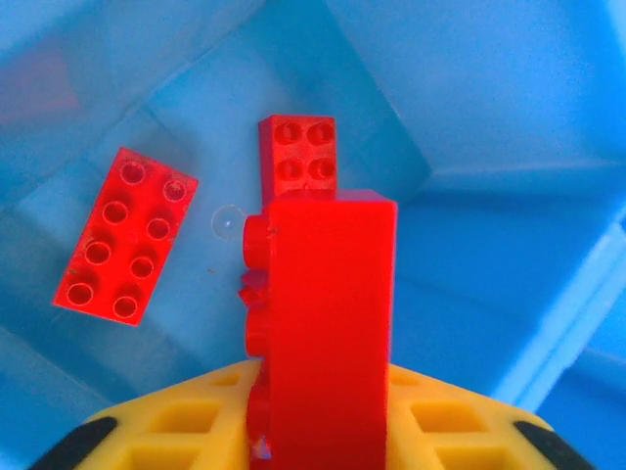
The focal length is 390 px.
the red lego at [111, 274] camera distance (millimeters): 146
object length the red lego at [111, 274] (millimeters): 62
